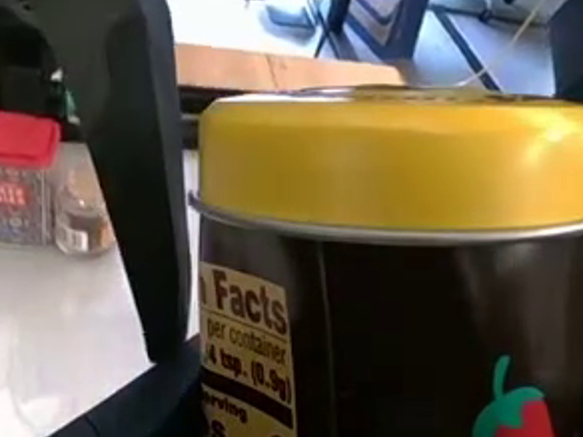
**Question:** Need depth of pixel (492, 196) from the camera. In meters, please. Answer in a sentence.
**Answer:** In this image, the depth of pixel (492, 196) is roughly 0.066 m.

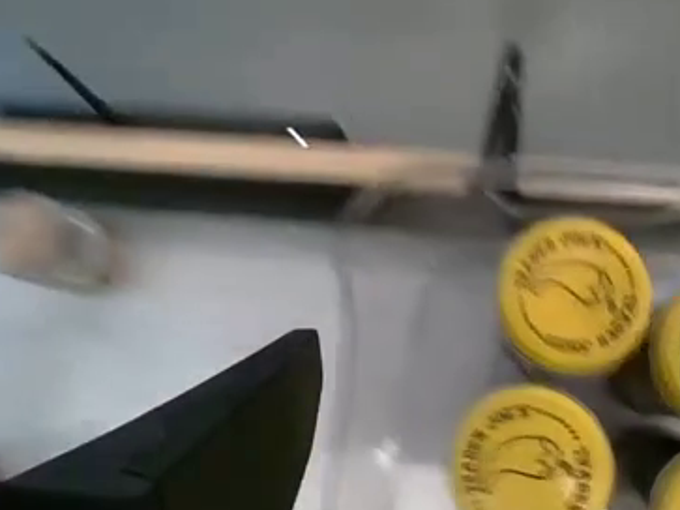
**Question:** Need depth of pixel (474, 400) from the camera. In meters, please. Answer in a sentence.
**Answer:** In this image, the depth of pixel (474, 400) is roughly 0.295 m.

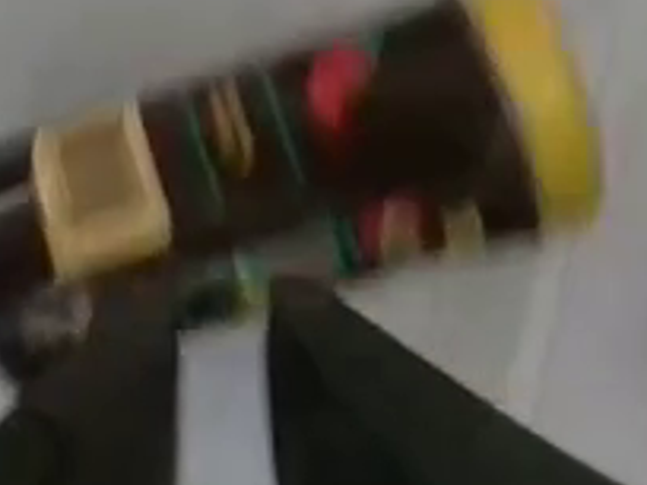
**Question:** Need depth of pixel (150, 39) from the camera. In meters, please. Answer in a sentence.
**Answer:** In this image, the depth of pixel (150, 39) is roughly 0.213 m.

